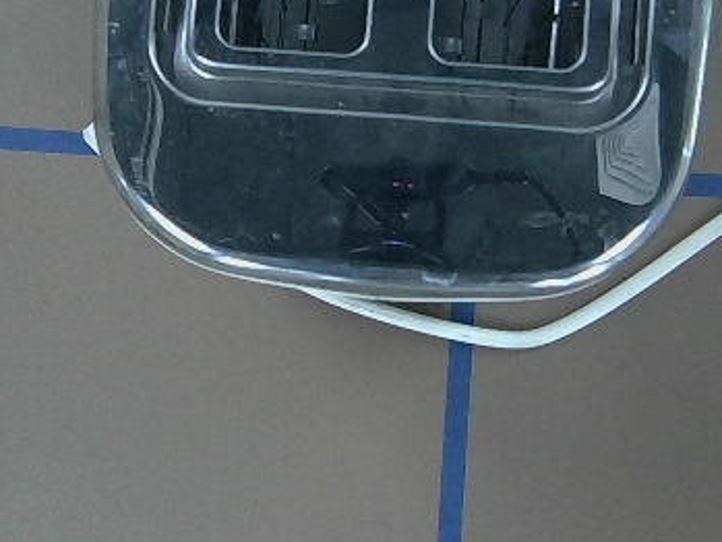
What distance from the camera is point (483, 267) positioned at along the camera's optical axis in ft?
0.761

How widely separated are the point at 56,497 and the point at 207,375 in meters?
0.083

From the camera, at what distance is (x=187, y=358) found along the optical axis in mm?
413

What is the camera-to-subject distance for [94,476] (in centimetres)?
41.5

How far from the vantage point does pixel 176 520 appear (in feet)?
1.361

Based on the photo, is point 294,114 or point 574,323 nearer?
point 294,114

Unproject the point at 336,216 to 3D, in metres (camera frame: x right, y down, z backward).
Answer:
(-0.006, -0.013, -0.231)

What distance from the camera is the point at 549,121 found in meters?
0.230

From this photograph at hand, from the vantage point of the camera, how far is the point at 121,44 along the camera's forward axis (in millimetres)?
229

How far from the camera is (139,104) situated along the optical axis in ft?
0.753

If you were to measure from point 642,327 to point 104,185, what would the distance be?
237mm

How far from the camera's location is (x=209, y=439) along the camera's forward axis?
41.4 cm

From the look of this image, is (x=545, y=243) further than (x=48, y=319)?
No

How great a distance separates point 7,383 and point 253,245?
0.229 meters

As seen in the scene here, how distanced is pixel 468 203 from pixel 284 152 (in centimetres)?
4.6

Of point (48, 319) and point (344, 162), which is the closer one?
point (344, 162)

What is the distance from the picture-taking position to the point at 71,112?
1.352ft

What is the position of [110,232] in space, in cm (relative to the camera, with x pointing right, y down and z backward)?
(-10.9, -1.7, -41.3)

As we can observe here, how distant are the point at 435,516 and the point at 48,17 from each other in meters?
0.272

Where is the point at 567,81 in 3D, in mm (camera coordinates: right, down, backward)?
(50, -46, -230)
